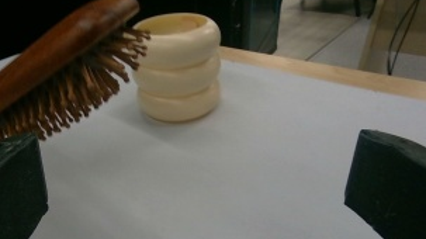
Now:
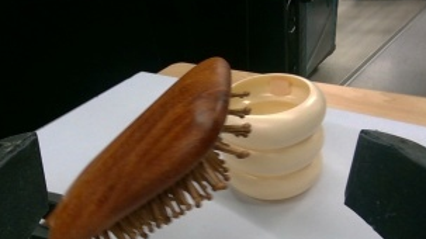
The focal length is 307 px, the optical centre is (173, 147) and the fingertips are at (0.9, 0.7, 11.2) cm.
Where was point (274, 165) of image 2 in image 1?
[173, 85]
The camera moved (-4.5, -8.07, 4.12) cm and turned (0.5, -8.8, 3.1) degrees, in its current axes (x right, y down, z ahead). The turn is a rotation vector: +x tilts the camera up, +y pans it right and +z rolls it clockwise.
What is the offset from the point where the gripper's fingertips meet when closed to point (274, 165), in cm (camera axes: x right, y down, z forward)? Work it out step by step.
In image 1: (173, 85)
Lens distortion: small
With the camera's turn undone = (173, 85) rotated by (-0.5, 8.8, -3.1) degrees = (217, 86)
Disparity in y = 86 - 165 = -79 px
Pixels from centre = 86 - 147 = -61 px
Depth = (focal length · move down - pixels from centre · move ahead) / disparity = (307 · (-8.07) - (-61) · 4.12) / (-79) = (-2477.49 - (-251.32)) / (-79) = -2226.17 / (-79) = 28.2 cm
Right of the camera = (x - centre x) · depth / focal length = (274 - 173) · 28.2 / 307 = 9.3 cm
Down from the camera = (y - centre y) · depth / focal length = (165 - 147) · 28.2 / 307 = 1.7 cm
Offset = (right, down, depth) - fingertips = (9.3, 1.7, 28.2) - (0.9, 0.7, 11.2) = (8.4, 1.0, 17.0) cm
Between the fingers? no
